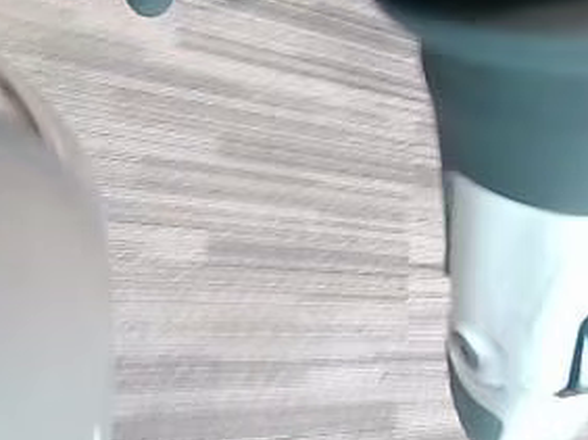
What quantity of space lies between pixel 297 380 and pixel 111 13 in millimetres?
467

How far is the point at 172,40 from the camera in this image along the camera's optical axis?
67.6 centimetres

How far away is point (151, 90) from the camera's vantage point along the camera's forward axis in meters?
0.663

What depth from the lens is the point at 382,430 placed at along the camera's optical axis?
83.9 cm

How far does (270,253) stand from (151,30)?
290mm

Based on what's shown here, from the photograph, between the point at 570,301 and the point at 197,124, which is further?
the point at 197,124

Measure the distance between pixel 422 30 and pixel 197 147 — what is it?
0.650 metres

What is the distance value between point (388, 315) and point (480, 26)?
2.665 ft

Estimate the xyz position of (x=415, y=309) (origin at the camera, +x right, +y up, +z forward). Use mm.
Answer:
(157, -114, 874)

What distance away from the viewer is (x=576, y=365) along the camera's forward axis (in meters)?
0.095

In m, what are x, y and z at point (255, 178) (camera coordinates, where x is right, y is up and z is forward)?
(-0.046, 0.050, 0.737)

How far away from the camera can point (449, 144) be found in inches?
2.79

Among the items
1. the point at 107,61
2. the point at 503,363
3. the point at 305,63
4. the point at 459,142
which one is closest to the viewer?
the point at 459,142

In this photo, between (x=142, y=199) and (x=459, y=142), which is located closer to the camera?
(x=459, y=142)

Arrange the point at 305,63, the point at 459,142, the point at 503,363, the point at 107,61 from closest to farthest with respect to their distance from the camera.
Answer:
1. the point at 459,142
2. the point at 503,363
3. the point at 107,61
4. the point at 305,63

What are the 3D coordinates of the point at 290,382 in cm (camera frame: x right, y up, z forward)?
(-0.6, -18.4, 76.2)

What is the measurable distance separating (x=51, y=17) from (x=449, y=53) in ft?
2.068

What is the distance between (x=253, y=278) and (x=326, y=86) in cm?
26.0

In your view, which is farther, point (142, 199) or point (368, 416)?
point (368, 416)

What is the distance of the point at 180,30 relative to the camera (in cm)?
68.2

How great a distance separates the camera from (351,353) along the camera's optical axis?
813 millimetres

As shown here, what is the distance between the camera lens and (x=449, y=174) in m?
0.075

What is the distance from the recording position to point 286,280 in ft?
2.496
